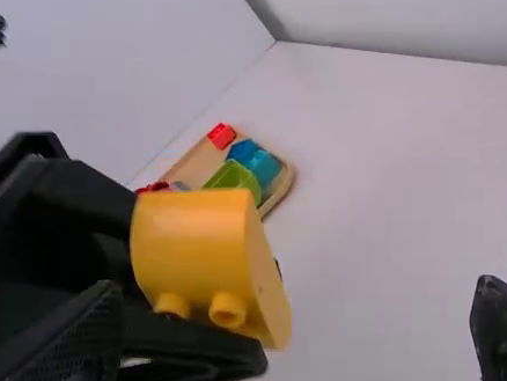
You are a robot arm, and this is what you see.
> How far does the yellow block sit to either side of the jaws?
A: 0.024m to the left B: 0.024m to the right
A: 0.024m to the left
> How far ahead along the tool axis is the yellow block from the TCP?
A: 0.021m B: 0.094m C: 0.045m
A: 0.021m
